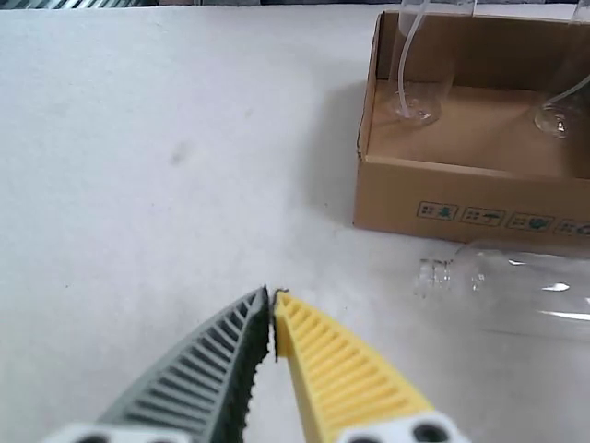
Operator: how far is the cardboard box at pixel 442,197 from pixel 453,27 in real life
Reply in plain English.
Robot: Estimated: 14.6cm.
Operator: In three-dimensional space, how far apart are pixel 134,111 and pixel 527,241? Reply in plain English.
Robot: Around 30.9cm, point to point.
Operator: How far off is the cardboard box at pixel 442,197 from whoever took this picture? Reply in plain English.
Robot: That's 22.0cm.
Operator: Give an estimate of the distance between pixel 327,174 and pixel 392,290. Reply in plain English.
Robot: Approximately 9.8cm.
Operator: Along the viewing direction, how far away is pixel 527,241? Reply in plain English.
Robot: It's 23.3cm away.
Operator: Give me the depth of pixel 327,174. Reply in plain English.
Robot: That's 29.1cm.
Operator: How far would I have to move to get from pixel 29,389 to pixel 391,50 in a straight line? Reply in plain English.
Robot: About 31.9cm apart.
Operator: Pixel 391,50 is how far from the camera? Reply in plain English.
Robot: I'd estimate 31.8cm.
